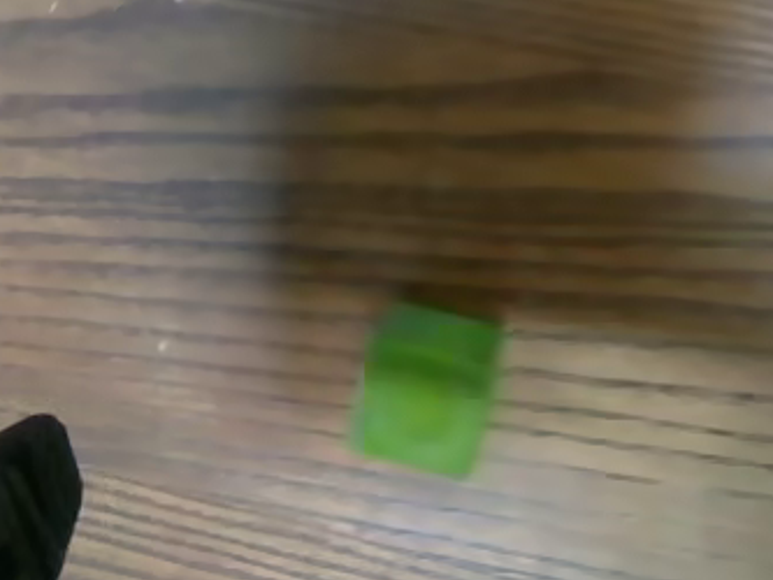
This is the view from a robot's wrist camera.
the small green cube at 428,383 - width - 2.6 centimetres
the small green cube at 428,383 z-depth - 15.1 centimetres
